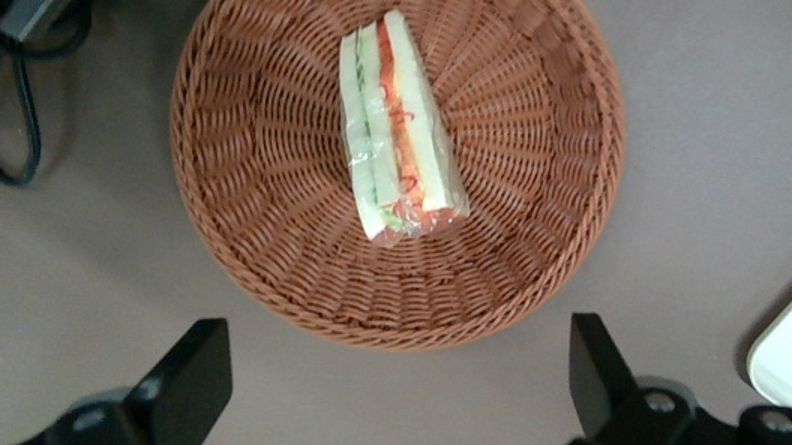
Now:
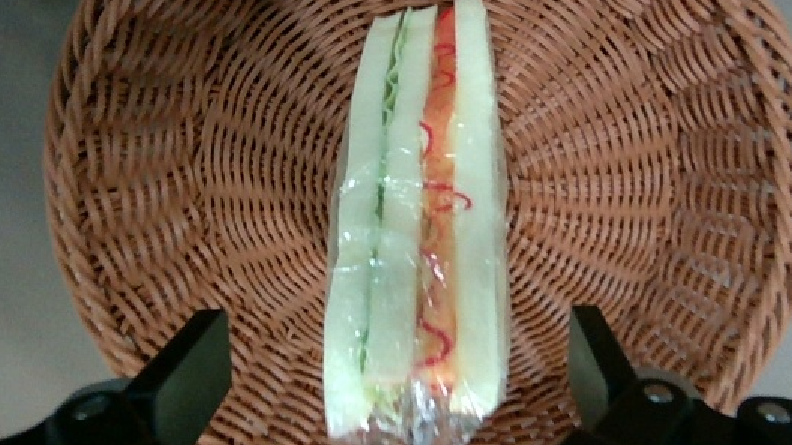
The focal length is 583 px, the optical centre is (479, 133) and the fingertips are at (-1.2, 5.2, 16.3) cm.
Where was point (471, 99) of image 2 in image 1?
[404, 65]
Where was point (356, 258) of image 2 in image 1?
[361, 156]
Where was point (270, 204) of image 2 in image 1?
[307, 169]
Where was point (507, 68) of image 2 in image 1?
[426, 47]
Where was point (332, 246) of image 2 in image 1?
[348, 160]
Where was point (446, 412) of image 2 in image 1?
[422, 212]
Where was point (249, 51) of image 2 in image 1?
[273, 78]
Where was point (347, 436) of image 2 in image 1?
[376, 237]
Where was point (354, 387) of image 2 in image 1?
[375, 211]
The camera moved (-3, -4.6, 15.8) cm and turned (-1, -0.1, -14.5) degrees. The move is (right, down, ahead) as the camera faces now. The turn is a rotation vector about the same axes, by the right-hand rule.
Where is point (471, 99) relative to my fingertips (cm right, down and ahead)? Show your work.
In image 1: (404, 65)
Lens distortion: small
With the camera's turn undone = (404, 65) rotated by (1, 0.1, 14.5) degrees = (426, 38)
Shift in y = 38 − 99 = -61 px
Pixels from centre = 38 − 133 = -95 px
Depth = (focal length × move down − pixels from centre × move ahead) ÷ shift = (583 × (-4.6) − (-95) × 15.8) ÷ (-61) = (-2681.8 − (-1501)) ÷ (-61) = -1180.8 ÷ (-61) = 19.4 cm
Right of the camera = (x − centre x) × depth ÷ focal length = (471 − 479) × 19.4 ÷ 583 = -0.3 cm
Down from the camera = (y − centre y) × depth ÷ focal length = (99 − 133) × 19.4 ÷ 583 = -1.1 cm
From the fingertips = (right, down, depth) − fingertips = (-0.3, -1.1, 19.4) − (-1.2, 5.2, 16.3) = (0.9, -6.3, 3.1) cm
Between the fingers? no
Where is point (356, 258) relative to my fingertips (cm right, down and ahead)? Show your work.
In image 1: (361, 156)
Lens distortion: small
With the camera's turn undone = (361, 156) rotated by (1, 0.1, 14.5) degrees = (361, 116)
Shift in y = 116 − 258 = -142 px
Pixels from centre = 116 − 133 = -17 px
Depth = (focal length × move down − pixels from centre × move ahead) ÷ shift = (583 × (-4.6) − (-17) × 15.8) ÷ (-142) = (-2681.8 − (-268.6)) ÷ (-142) = -2413.2 ÷ (-142) = 17.0 cm
Right of the camera = (x − centre x) × depth ÷ focal length = (356 − 479) × 17.0 ÷ 583 = -3.6 cm
Down from the camera = (y − centre y) × depth ÷ focal length = (258 − 133) × 17.0 ÷ 583 = 3.6 cm
From the fingertips = (right, down, depth) − fingertips = (-3.6, 3.6, 17.0) − (-1.2, 5.2, 16.3) = (-2.4, -1.6, 0.7) cm
Between the fingers? maybe
